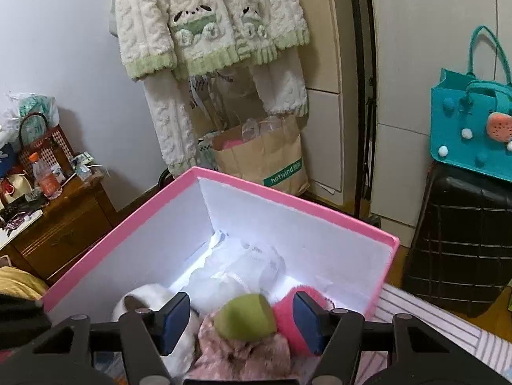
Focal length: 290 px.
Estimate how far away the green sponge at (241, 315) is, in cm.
23.3
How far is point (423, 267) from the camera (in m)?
0.745
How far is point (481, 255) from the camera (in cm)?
58.0
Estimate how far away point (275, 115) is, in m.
1.022
